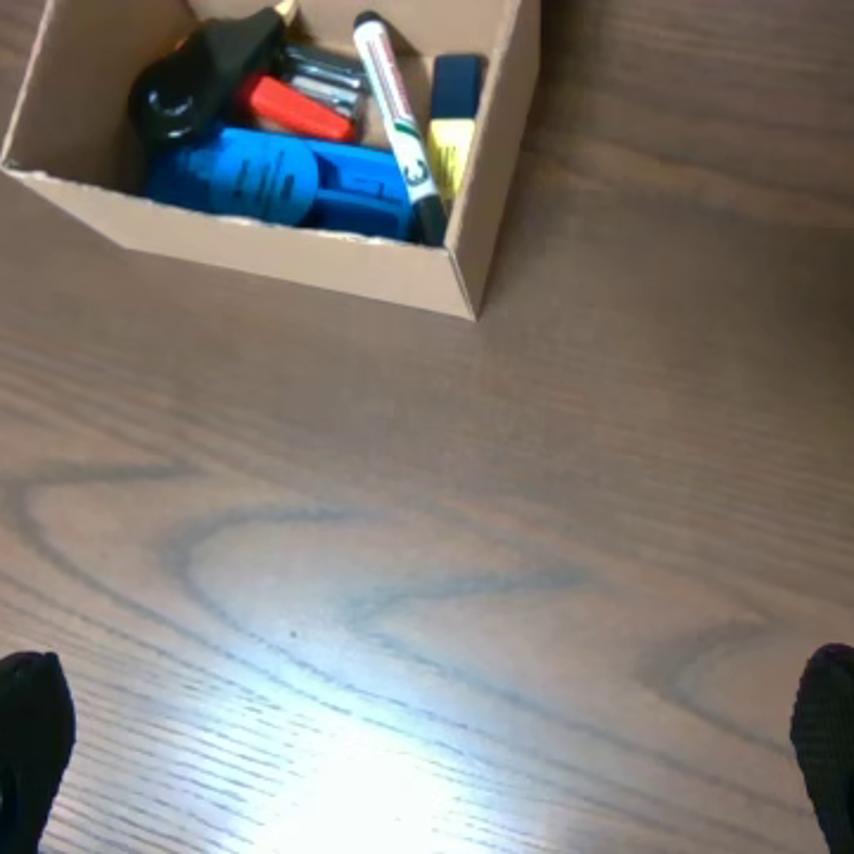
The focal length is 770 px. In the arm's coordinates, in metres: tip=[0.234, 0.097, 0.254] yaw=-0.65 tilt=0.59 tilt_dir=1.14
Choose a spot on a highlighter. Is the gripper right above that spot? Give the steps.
Highlighter: at (461, 67)
Going straight down, the gripper lands at: (511, 585)
Error right in the picture ≈ -0.020 m
Error up in the picture ≈ 0.247 m
Picture right, in the arm's axes = (cos(yaw), sin(yaw)) = (cos(-0.65), sin(-0.65)) = (0.796, -0.605)
Picture up, in the arm's axes = (-sin(yaw), cos(yaw)) = (0.605, 0.796)
Move = error right × picture right + error up × picture up = -0.020 × (0.796, -0.605) + 0.247 × (0.605, 0.796) = (0.134, 0.209) m
Goal = tip + move = (0.234, 0.097) + (0.134, 0.209) = (0.368, 0.306) m
Distance to move = √(0.134² + 0.209²) = 0.248 m
Lined up (within 0.02 m)? 0.248 ≥ 0.02, so no
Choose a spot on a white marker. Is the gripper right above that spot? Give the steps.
White marker: at (375, 58)
Going straight down, the gripper lands at: (511, 585)
Error right in the picture ≈ -0.058 m
Error up in the picture ≈ 0.245 m
Picture right, in the arm's axes = (cos(yaw), sin(yaw)) = (cos(-0.65), sin(-0.65)) = (0.796, -0.605)
Picture up, in the arm's axes = (-sin(yaw), cos(yaw)) = (0.605, 0.796)
Move = error right × picture right + error up × picture up = -0.058 × (0.796, -0.605) + 0.245 × (0.605, 0.796) = (0.102, 0.230) m
Goal = tip + move = (0.234, 0.097) + (0.102, 0.230) = (0.336, 0.327) m
Distance to move = √(0.102² + 0.230²) = 0.252 m
Lined up (within 0.02 m)? 0.252 ≥ 0.02, so no
